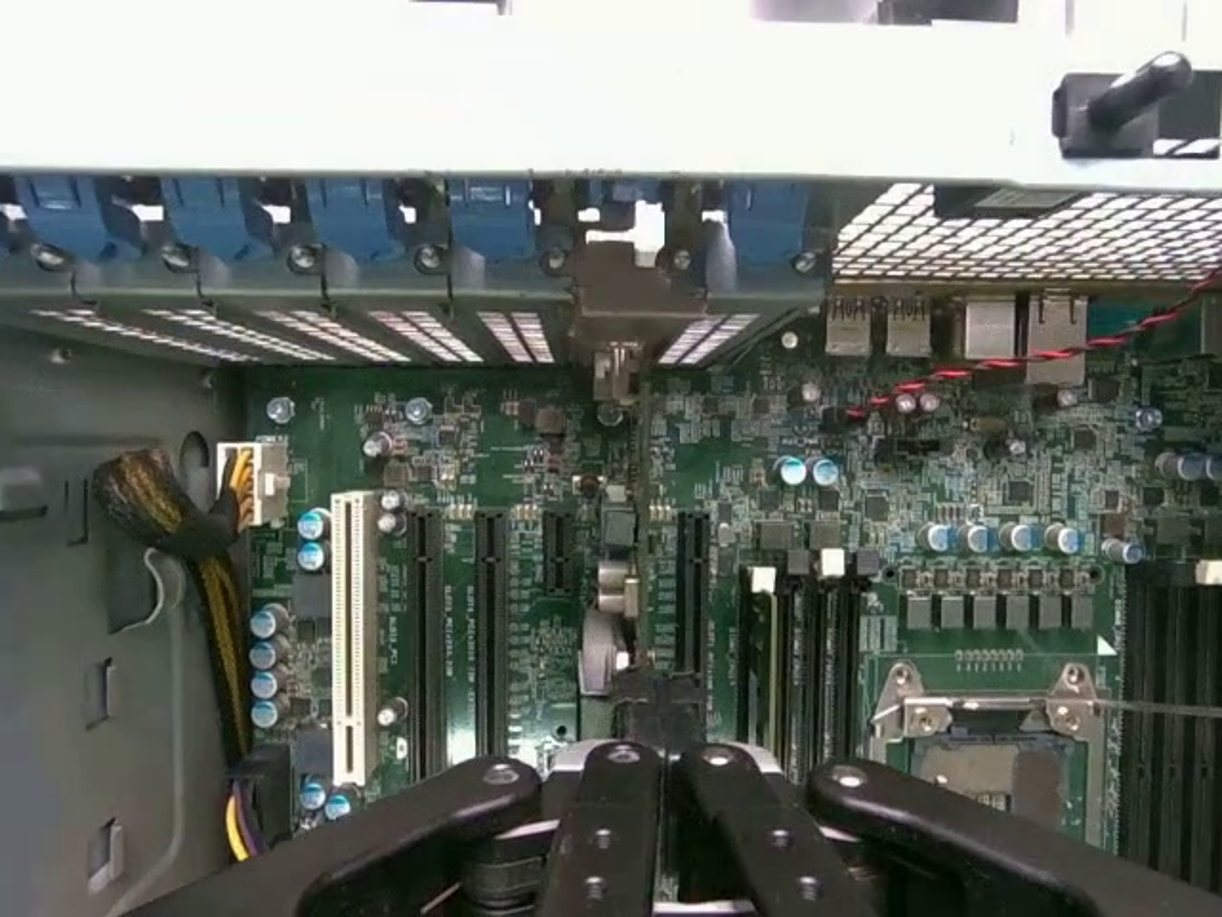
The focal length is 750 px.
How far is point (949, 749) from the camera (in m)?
0.235
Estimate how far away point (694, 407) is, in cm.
23.2
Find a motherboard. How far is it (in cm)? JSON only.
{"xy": [888, 581], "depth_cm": 23.5}
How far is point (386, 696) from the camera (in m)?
0.229
